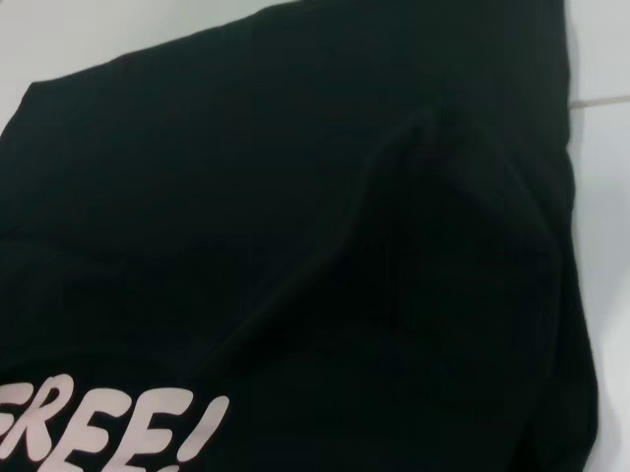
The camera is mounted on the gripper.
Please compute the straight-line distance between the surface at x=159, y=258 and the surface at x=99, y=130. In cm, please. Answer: The straight-line distance between the surface at x=159, y=258 and the surface at x=99, y=130 is 20.1cm.
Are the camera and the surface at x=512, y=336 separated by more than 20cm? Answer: yes
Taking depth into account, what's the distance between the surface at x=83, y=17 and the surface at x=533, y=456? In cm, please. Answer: The distance separating the surface at x=83, y=17 and the surface at x=533, y=456 is roughly 71.4cm.
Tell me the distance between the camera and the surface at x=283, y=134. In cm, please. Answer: The surface at x=283, y=134 lies at roughly 41.0cm from the camera.
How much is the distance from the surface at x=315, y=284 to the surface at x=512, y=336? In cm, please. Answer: The direct distance between the surface at x=315, y=284 and the surface at x=512, y=336 works out to 9.9cm.
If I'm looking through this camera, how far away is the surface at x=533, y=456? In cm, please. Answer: Seen from the camera, the surface at x=533, y=456 lies at a depth of 24.0cm.
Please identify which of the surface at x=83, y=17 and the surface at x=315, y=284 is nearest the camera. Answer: Of the surface at x=83, y=17 and the surface at x=315, y=284, the one in front from the camera's view is the surface at x=315, y=284.
